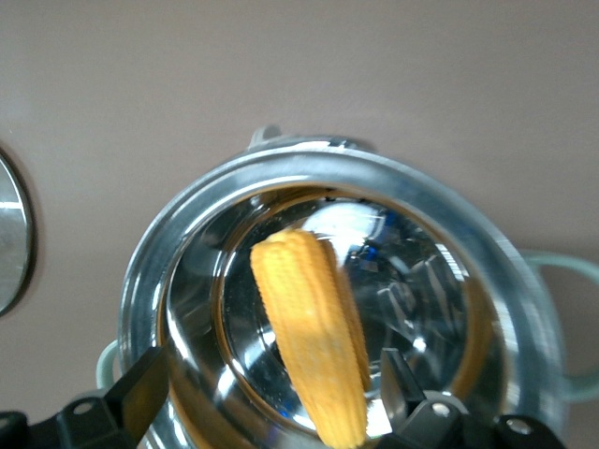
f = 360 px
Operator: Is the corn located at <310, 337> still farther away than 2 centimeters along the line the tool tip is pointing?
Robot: Yep
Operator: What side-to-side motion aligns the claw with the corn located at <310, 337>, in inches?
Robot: Right 0.6 inches
